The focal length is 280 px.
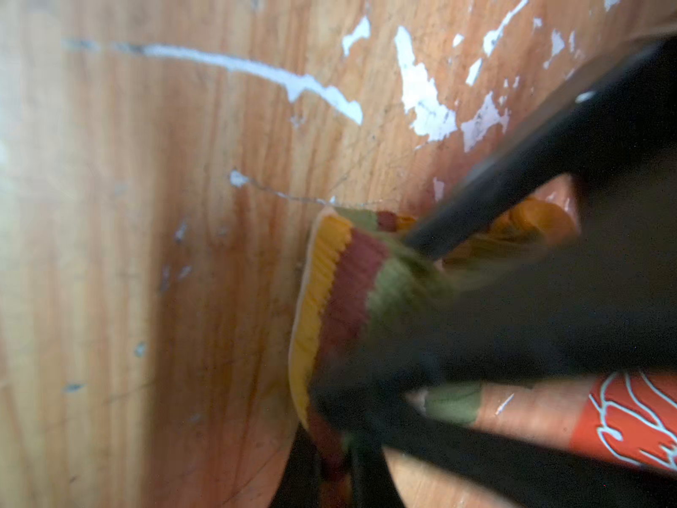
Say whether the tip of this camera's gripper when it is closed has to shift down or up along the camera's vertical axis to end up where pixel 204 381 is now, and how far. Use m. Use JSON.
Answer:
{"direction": "up", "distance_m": 0.017}

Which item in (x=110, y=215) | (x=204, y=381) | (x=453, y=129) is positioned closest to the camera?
(x=110, y=215)

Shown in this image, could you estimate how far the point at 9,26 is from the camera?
39mm

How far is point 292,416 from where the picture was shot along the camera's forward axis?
98 millimetres

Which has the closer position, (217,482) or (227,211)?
(227,211)

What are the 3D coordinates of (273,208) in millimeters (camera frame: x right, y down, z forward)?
(-16, -11, 71)

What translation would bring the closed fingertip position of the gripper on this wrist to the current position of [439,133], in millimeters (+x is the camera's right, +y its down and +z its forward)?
(37, -87, 2)

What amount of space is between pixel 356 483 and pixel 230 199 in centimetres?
6.5

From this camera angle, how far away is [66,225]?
5.0 centimetres

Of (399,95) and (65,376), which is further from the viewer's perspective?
(399,95)

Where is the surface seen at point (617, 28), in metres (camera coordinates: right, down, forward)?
(0.150, -0.114, 0.151)

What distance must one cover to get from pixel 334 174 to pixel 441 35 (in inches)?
2.08

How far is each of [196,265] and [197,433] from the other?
0.046 meters

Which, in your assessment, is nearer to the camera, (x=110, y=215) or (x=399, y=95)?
(x=110, y=215)

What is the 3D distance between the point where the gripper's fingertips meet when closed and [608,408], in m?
0.675

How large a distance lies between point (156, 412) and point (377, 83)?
98 millimetres

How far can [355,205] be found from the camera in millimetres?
86

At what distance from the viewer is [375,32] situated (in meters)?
0.072

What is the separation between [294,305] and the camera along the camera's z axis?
84mm

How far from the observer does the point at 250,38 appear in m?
0.057

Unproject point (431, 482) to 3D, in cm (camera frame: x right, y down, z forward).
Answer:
(6.2, 14.3, 19.5)

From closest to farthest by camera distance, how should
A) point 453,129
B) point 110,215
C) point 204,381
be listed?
1. point 110,215
2. point 204,381
3. point 453,129

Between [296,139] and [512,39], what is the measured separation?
0.315 ft

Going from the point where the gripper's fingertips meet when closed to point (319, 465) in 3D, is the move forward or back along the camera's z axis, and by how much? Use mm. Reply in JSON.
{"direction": "back", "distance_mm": 27}

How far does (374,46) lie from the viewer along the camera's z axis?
0.241 feet

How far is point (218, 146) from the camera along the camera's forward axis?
60 millimetres

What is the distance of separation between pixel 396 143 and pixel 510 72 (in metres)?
0.064
